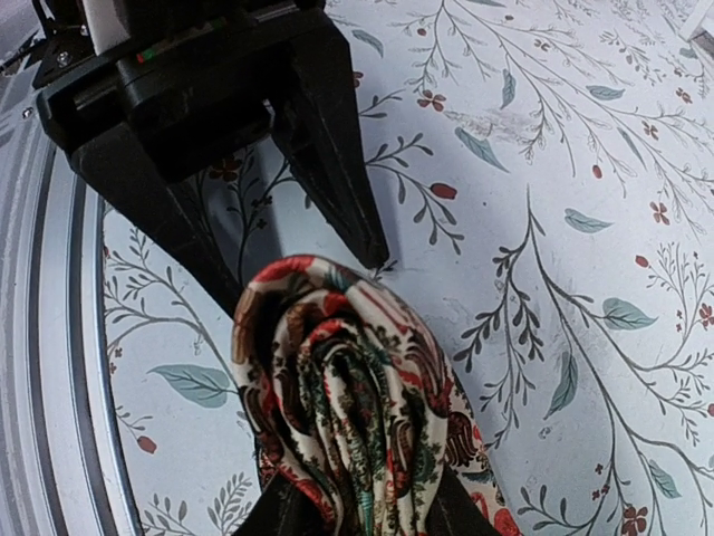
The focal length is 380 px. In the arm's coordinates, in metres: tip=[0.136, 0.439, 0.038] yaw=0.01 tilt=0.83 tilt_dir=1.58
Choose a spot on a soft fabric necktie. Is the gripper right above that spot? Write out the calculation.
Soft fabric necktie: pixel (358, 410)
Spot straight below the gripper: (364, 459)
Error right in the image ≈ -0.001 m
Error up in the image ≈ 0.013 m
Image right, in the arm's axes = (cos(yaw), sin(yaw)) = (cos(0.01), sin(0.01)) = (1.000, 0.010)
Image up, in the arm's axes = (-sin(yaw), cos(yaw)) = (-0.010, 1.000)
Move = error right * image right + error up * image up = -0.001 * (1.000, 0.010) + 0.013 * (-0.010, 1.000) = (-0.001, 0.013) m
Target = tip + move = (0.136, 0.439) + (-0.001, 0.013) = (0.135, 0.452) m
Distance to move = sqrt((-0.001)^2 + 0.013^2) = 0.013 m
Lined up (within 0.02 m)? 0.013 < 0.02, so yes
